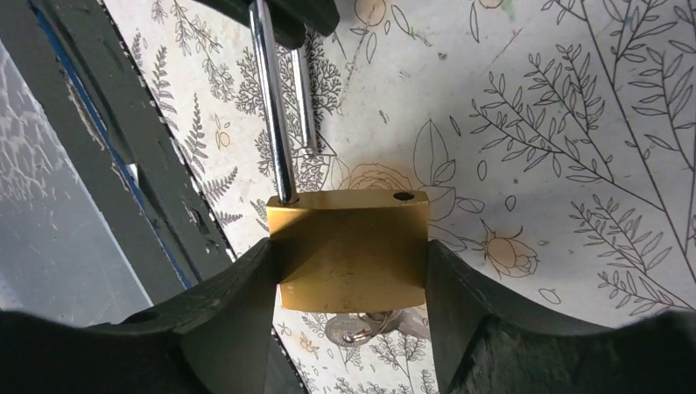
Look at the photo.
Input: Which lies at the greater depth: the brass padlock seen at (348, 249) or the silver key seen at (361, 329)?
Output: The silver key
Input: Camera-to-spot at (261, 306) range?
Output: 11.1 centimetres
Input: Please compute the straight-line distance between the brass padlock seen at (348, 249) and the silver key seen at (361, 329).
Output: 7.1 centimetres
